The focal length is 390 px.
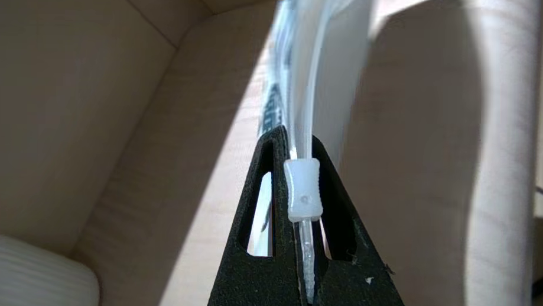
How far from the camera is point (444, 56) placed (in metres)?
0.254

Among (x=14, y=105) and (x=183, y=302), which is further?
(x=14, y=105)

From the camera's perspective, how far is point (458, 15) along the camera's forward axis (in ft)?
0.869

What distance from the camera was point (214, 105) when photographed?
36.3cm

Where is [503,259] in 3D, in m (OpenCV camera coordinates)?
(0.113, 0.052, 0.192)

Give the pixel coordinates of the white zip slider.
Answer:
(302, 190)

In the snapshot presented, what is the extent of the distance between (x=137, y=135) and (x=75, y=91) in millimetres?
76

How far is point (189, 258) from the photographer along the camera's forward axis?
28.1cm

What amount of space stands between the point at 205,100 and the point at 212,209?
12.6cm

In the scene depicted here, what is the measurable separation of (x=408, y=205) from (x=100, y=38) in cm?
33.5

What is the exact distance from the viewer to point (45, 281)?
0.273 metres

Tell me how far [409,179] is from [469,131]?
43mm

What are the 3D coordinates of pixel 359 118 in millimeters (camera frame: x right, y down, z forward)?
(59, -23, 265)

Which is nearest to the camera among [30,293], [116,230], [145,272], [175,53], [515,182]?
[515,182]

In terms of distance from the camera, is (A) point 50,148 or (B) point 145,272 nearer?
(B) point 145,272

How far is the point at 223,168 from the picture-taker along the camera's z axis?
31.2cm

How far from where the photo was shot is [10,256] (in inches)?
10.19

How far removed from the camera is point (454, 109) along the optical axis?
23.3 centimetres
